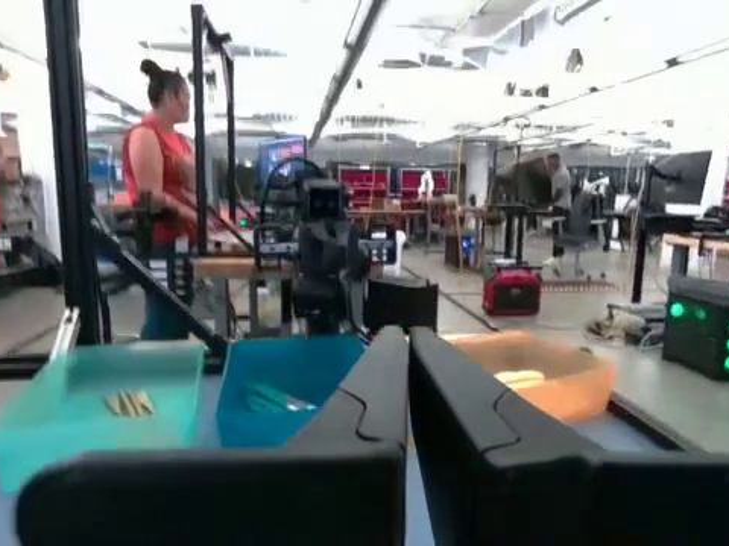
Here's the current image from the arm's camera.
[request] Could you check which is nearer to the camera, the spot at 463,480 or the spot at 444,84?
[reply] spot at 463,480
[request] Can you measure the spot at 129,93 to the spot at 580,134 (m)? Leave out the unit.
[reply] 4.40
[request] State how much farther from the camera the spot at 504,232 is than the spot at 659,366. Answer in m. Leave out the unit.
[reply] 2.15
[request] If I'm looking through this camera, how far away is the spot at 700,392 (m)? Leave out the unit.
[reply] 2.84
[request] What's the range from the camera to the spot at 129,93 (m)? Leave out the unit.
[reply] 4.33
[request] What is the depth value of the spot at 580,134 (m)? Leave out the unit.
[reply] 5.14
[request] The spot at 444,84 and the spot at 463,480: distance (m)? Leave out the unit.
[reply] 5.51
